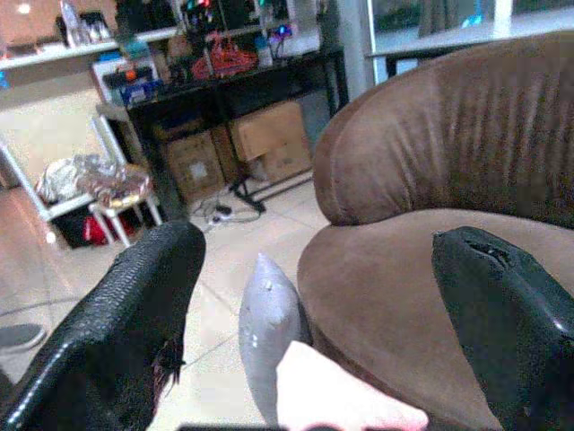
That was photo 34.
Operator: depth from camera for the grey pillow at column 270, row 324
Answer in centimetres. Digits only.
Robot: 69.6
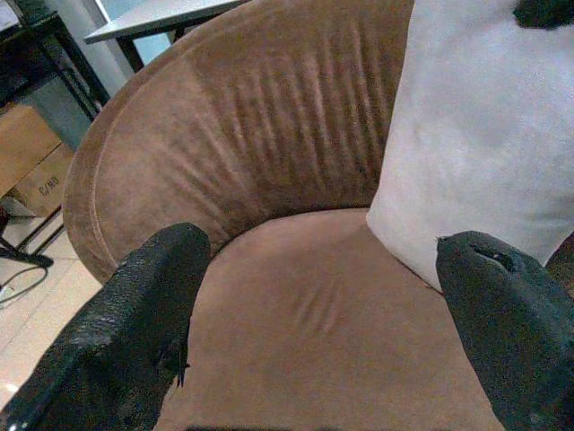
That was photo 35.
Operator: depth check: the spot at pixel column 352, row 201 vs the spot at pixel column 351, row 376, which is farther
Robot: spot at pixel column 352, row 201
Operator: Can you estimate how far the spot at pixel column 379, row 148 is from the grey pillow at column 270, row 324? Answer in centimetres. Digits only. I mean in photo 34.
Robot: 48.5
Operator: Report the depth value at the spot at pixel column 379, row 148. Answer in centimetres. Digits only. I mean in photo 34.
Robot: 87.9
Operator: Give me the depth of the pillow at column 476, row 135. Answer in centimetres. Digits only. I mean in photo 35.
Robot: 35.8
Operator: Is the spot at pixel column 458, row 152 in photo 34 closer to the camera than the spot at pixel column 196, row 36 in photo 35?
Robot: Nope.
